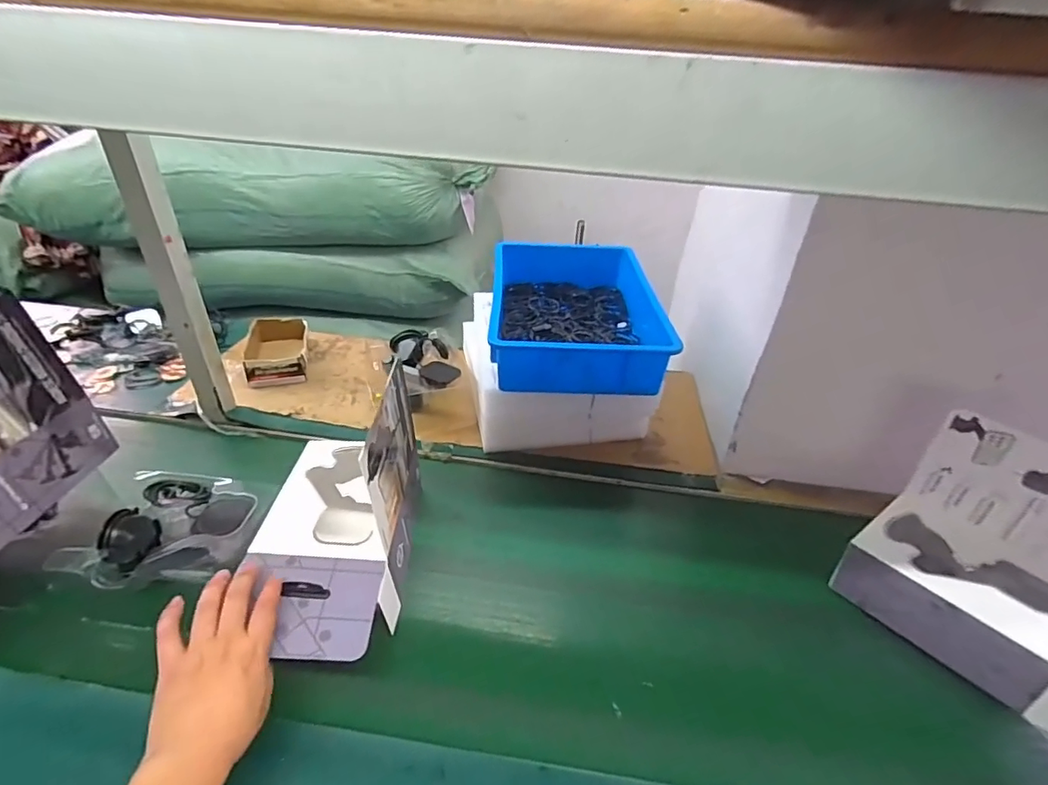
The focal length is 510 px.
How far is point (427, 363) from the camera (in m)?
0.869
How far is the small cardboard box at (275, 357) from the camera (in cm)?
98.4
